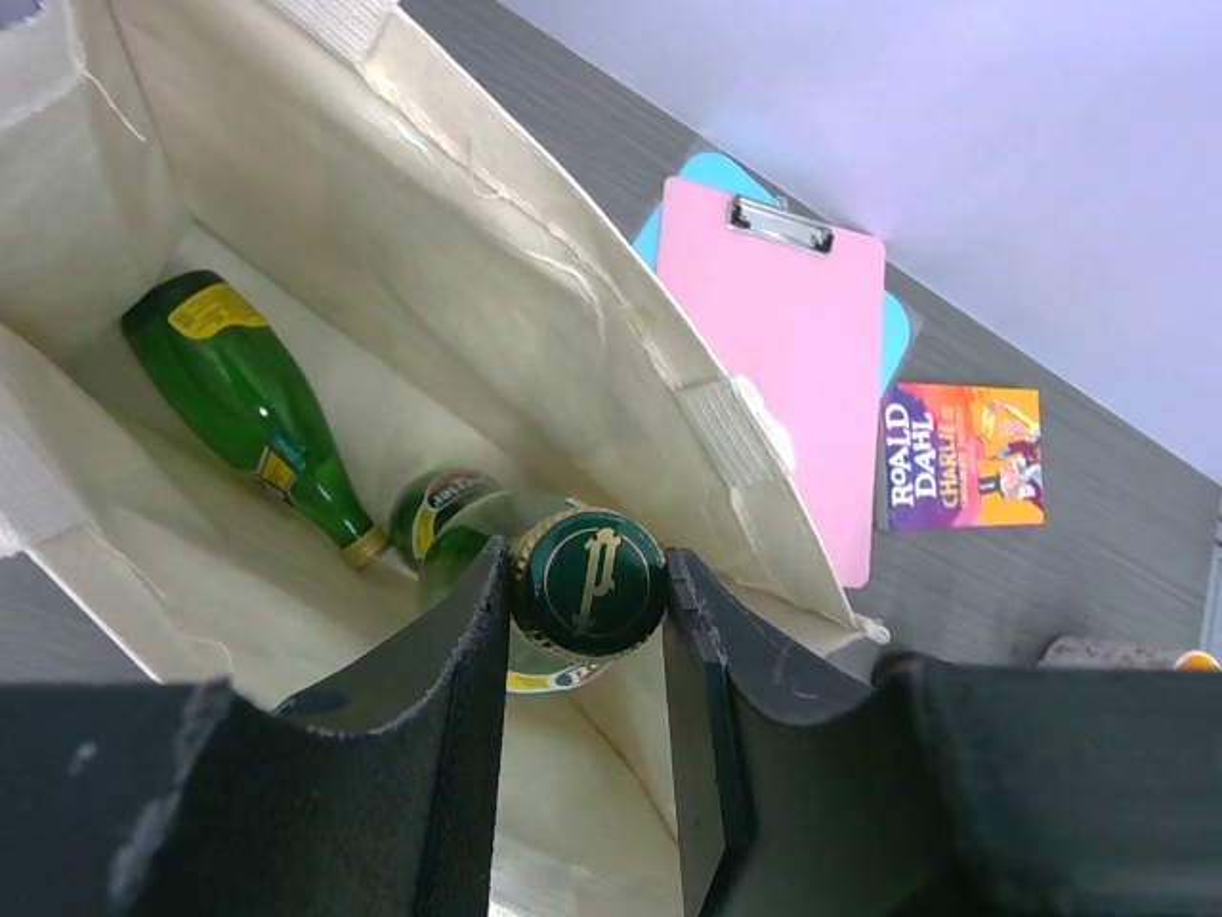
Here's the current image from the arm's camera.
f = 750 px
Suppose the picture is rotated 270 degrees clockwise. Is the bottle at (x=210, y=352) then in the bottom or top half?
bottom
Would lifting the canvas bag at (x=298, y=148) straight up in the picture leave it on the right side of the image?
no
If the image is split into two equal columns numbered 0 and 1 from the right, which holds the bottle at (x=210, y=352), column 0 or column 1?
column 1
